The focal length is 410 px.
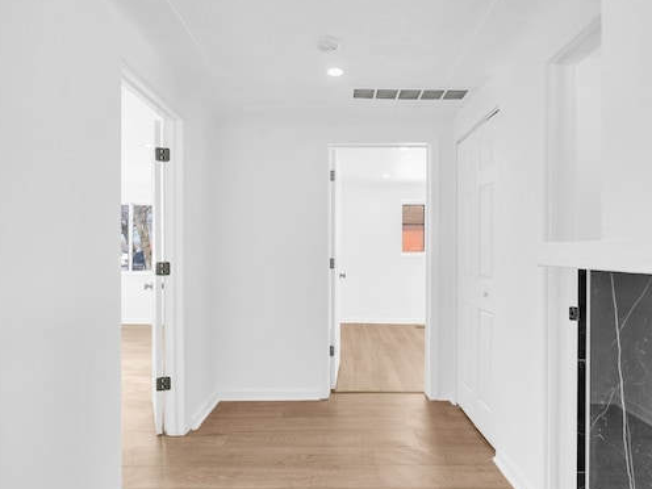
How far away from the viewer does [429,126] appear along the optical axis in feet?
11.2

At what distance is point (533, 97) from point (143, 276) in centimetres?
627

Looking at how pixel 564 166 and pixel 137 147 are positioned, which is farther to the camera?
pixel 137 147

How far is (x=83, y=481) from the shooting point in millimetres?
1632

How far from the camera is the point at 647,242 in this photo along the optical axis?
0.82 m

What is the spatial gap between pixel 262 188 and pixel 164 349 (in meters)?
1.46

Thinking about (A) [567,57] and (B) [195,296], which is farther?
(B) [195,296]

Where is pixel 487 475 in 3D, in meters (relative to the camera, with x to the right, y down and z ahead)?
(0.89, 1.28, 2.22)

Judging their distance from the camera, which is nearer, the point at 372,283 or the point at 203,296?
the point at 203,296

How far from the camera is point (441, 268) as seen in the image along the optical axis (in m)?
3.35

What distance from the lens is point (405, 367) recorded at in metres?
4.30

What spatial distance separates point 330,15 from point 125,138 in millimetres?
3832

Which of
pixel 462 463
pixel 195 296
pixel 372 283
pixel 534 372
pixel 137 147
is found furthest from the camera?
pixel 372 283

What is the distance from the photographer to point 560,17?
1.75 metres

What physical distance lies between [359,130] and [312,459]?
2.47 m

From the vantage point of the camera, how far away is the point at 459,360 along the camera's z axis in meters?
3.22

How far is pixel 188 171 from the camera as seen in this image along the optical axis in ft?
9.32

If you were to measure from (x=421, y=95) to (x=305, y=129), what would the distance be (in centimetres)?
99

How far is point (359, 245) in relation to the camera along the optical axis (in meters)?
6.91

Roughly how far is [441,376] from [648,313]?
7.07ft

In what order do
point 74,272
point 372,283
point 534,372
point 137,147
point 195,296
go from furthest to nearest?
1. point 372,283
2. point 137,147
3. point 195,296
4. point 534,372
5. point 74,272

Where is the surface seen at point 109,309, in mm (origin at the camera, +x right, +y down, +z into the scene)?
(-966, 293, 1864)

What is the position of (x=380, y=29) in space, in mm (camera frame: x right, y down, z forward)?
(280, -1092, 2107)
